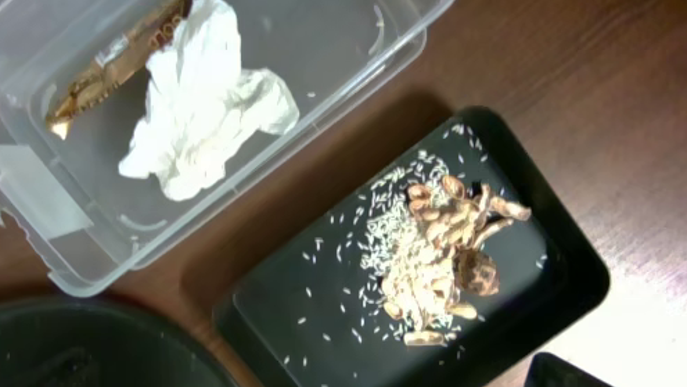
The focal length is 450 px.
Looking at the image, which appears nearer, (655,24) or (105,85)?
(105,85)

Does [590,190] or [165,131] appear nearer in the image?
[165,131]

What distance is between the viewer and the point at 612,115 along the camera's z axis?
1.279 feet

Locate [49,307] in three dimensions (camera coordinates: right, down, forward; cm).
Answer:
(-25.6, 9.8, 36.6)

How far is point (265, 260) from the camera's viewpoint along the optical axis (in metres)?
0.38

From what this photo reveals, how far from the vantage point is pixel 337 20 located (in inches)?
14.65

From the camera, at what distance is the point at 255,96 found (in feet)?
1.14

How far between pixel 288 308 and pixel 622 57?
0.35 metres

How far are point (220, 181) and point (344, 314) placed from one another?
15.4 cm

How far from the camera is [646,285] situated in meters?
0.40

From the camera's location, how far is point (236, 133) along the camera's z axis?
34.4cm

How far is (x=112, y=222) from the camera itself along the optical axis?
0.37 m

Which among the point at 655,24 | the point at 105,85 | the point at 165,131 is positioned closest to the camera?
the point at 165,131

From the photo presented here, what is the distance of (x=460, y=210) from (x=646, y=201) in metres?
0.16

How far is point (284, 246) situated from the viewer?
379 mm

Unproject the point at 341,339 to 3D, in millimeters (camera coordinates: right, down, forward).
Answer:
(-2, 126, 386)

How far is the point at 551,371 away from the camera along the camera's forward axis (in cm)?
8.7

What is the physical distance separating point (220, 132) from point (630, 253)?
0.35m

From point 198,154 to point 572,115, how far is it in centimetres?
30.5

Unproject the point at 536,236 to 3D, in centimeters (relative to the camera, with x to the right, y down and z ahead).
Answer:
(16.1, 3.6, 38.8)

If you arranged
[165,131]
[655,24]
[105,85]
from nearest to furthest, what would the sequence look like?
[165,131] → [105,85] → [655,24]

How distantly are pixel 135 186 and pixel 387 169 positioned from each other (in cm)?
21.3
